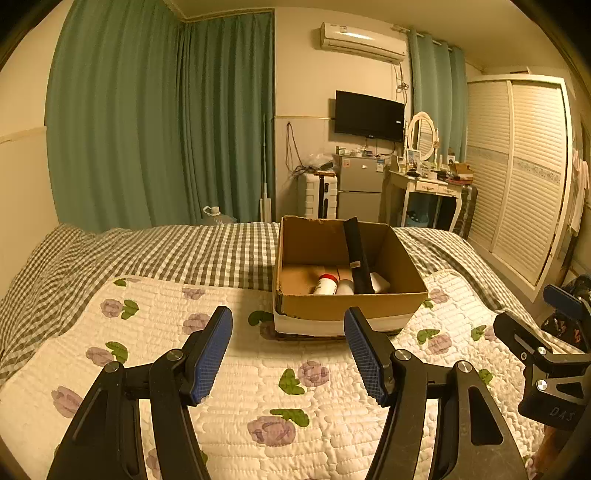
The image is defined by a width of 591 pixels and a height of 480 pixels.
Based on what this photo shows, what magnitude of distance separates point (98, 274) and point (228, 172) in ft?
6.30

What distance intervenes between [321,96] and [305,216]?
116.0 cm

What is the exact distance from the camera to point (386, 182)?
2.01 m

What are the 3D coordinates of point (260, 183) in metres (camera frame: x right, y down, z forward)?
(-0.248, -0.669, 2.138)

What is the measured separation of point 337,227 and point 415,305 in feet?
0.65

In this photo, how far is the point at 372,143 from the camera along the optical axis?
6.269ft

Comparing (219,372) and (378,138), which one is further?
(378,138)

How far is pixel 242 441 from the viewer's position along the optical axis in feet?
0.56

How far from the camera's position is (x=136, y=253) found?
1.447 ft

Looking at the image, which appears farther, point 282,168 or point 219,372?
point 282,168

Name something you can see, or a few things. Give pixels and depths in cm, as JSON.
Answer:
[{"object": "grey-and-white checked sheet", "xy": [185, 251], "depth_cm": 47.7}, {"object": "red cap", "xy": [330, 277], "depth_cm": 38.4}]

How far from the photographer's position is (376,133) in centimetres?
182.7

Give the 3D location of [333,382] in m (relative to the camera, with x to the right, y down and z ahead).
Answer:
(0.062, 0.170, 0.259)

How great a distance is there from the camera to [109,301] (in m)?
0.29

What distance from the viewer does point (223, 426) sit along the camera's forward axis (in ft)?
0.61

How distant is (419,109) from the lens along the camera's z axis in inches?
65.75

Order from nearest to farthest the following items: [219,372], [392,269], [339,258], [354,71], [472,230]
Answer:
1. [219,372]
2. [392,269]
3. [339,258]
4. [354,71]
5. [472,230]

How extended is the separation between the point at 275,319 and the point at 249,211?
207.9 centimetres
